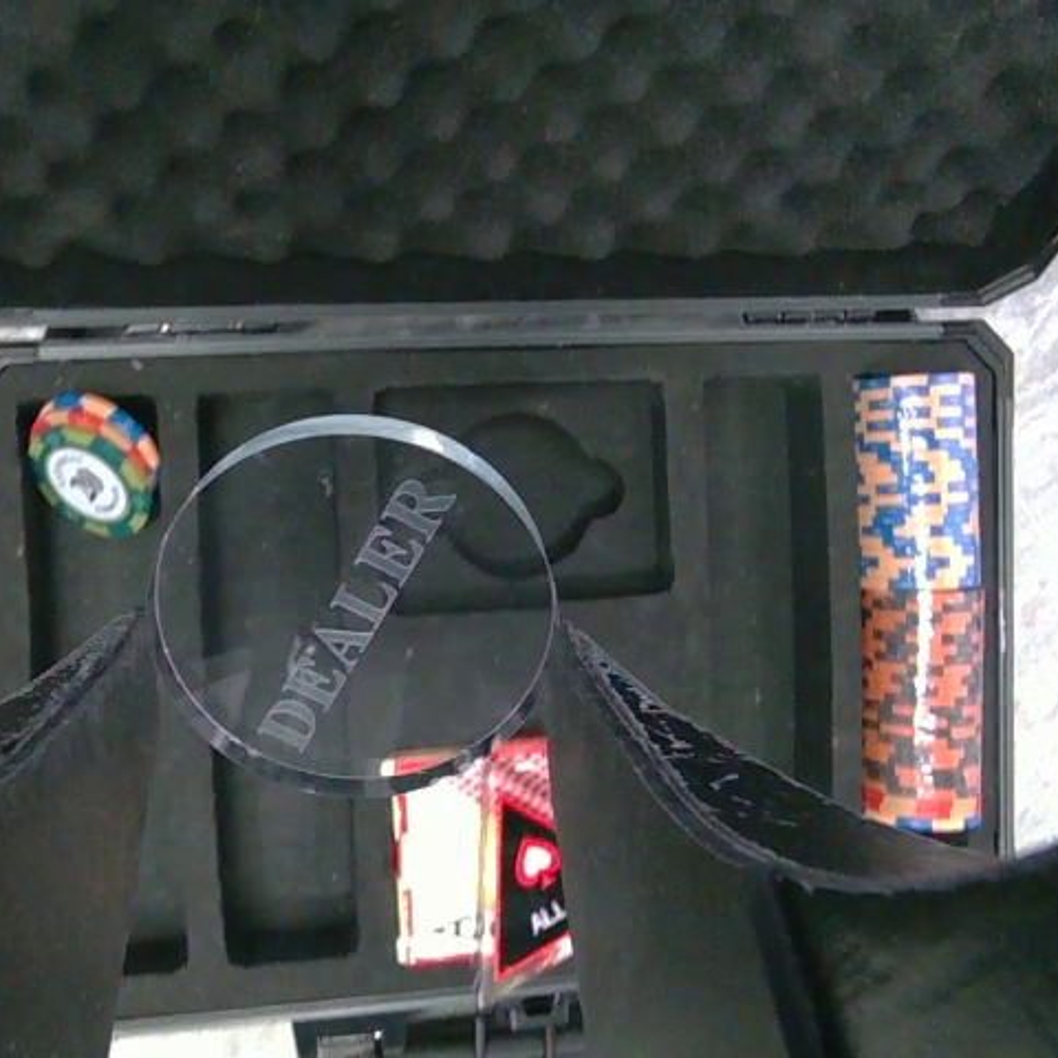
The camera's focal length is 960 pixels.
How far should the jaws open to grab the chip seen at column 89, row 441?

4.1 centimetres

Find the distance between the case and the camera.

28.3 centimetres

